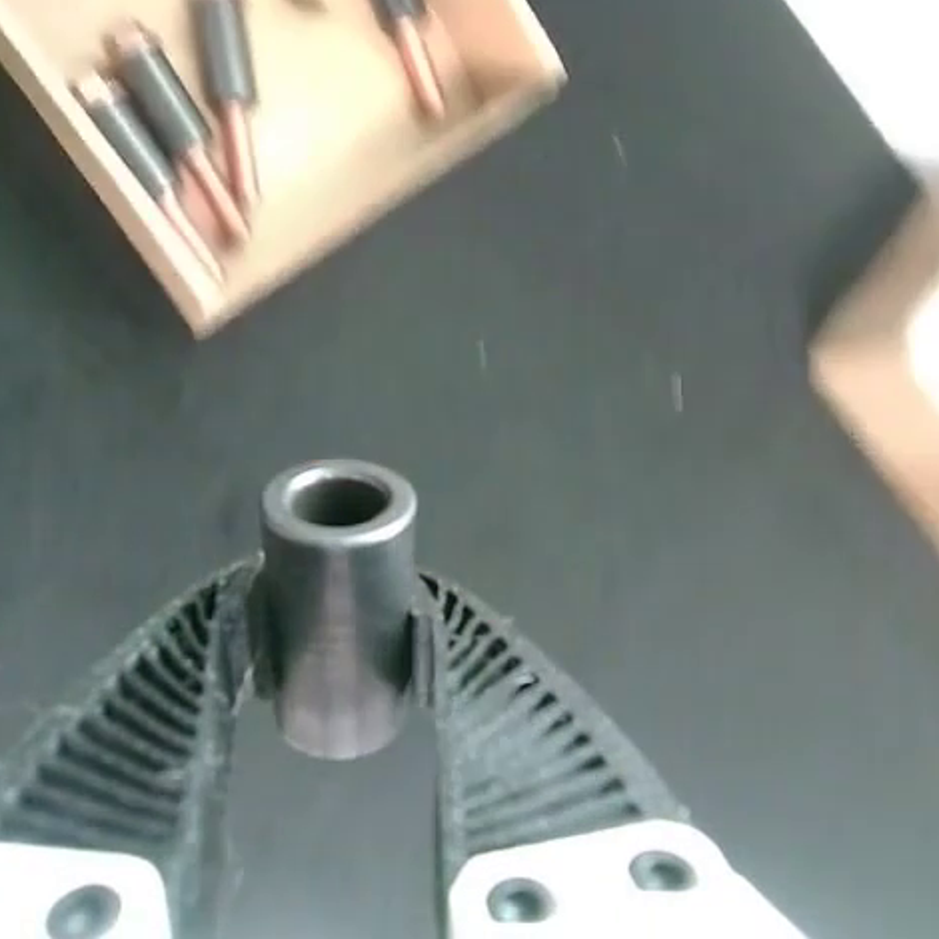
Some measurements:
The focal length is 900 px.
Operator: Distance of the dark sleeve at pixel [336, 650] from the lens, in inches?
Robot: 4.7 in
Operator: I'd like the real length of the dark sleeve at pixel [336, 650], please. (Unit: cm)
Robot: 4.2 cm
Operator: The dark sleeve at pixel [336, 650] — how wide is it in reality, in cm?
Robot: 2.0 cm
